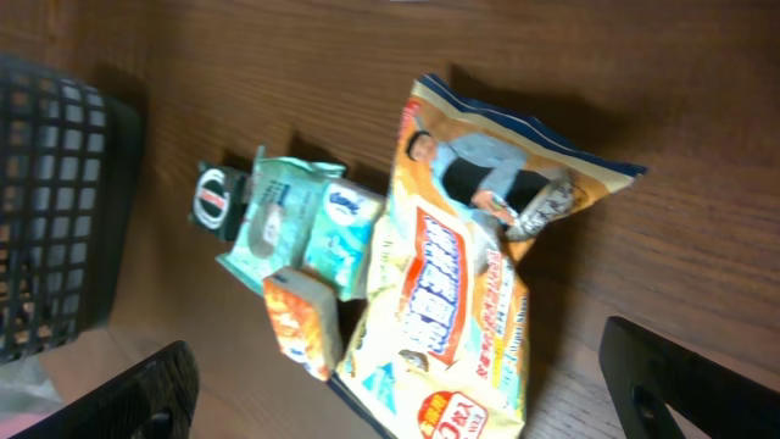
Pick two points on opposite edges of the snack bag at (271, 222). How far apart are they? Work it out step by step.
True size: about 11.2 cm
Edge pixels: (244, 281), (301, 160)
Size in the image = sqrt((301 - 244)^2 + (281 - 160)^2) = 134 px
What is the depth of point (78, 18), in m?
0.639
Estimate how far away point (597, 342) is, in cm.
8.8
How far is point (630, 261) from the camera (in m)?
0.196
